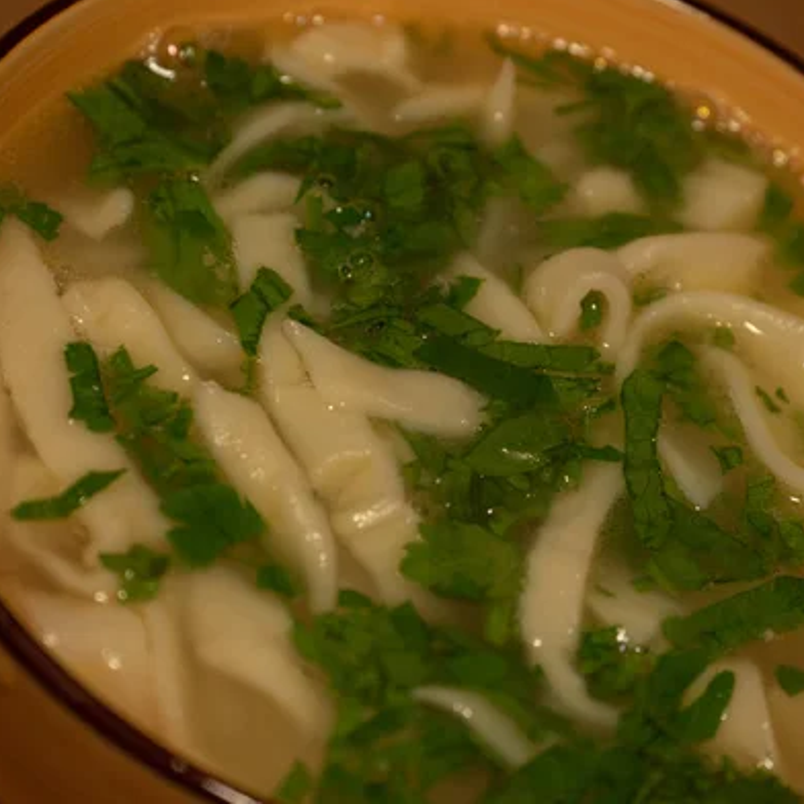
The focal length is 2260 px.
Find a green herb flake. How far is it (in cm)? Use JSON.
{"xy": [749, 616], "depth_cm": 27.0}
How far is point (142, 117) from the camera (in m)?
0.308
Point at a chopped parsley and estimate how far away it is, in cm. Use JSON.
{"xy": [189, 243], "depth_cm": 29.4}
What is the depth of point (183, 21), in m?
0.323
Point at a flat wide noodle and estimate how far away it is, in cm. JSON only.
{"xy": [50, 388], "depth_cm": 27.0}
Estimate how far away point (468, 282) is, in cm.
29.4
